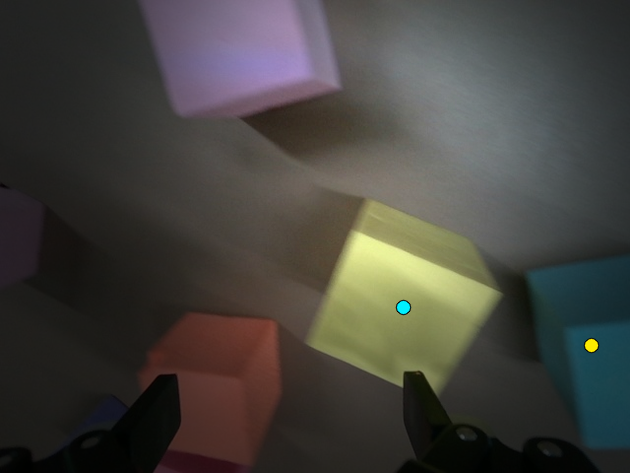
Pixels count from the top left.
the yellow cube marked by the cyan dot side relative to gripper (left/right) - Right
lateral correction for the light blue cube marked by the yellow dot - Right
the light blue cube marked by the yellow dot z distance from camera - 14.7 cm
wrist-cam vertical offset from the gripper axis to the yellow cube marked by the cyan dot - Up by 3.3 cm
